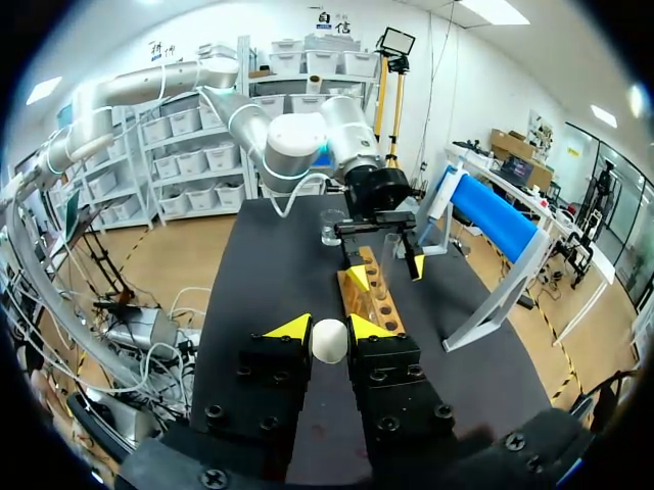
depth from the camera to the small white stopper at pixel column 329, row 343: 0.108 m
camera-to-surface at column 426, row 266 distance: 0.533 m
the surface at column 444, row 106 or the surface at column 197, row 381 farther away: the surface at column 444, row 106
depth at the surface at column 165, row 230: 1.929 m
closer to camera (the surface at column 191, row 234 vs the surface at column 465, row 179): the surface at column 465, row 179
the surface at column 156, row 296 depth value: 1.230 m
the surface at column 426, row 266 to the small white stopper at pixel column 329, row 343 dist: 0.497 m
